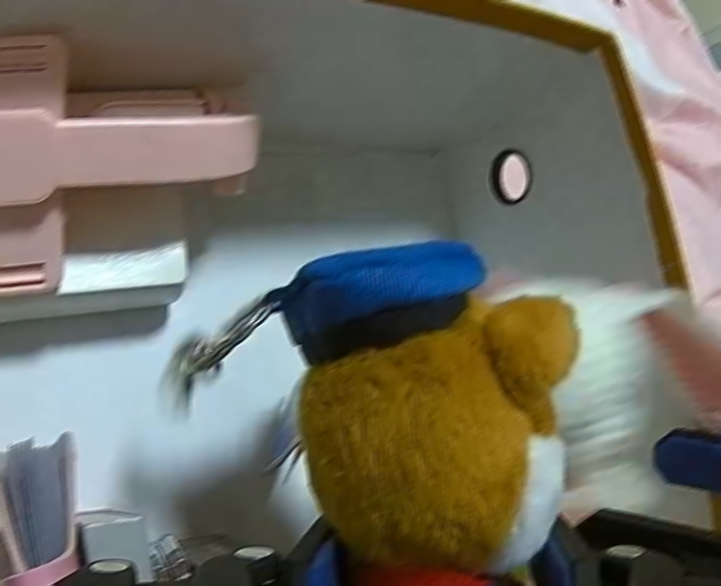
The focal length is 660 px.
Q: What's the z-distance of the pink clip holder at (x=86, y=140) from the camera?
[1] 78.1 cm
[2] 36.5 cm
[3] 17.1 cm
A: [3]
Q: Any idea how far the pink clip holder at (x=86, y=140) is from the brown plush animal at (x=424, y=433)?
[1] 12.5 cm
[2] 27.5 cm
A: [1]
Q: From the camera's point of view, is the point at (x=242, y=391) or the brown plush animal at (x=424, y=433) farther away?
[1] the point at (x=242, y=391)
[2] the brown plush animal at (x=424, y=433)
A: [1]
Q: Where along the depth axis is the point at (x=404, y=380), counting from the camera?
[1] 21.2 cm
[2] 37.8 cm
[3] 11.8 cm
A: [3]
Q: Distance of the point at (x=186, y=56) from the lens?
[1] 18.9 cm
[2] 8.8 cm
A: [1]
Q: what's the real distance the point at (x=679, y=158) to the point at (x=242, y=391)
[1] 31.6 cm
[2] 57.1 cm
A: [1]
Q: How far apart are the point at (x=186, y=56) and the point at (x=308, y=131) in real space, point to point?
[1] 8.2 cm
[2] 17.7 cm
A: [1]
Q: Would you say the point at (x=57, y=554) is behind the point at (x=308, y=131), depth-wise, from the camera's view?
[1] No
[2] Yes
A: [1]
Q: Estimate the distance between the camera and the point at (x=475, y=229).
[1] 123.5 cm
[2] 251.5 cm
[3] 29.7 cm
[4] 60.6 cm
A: [3]
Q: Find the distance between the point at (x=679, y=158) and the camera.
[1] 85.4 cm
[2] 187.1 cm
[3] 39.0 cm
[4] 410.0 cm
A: [3]
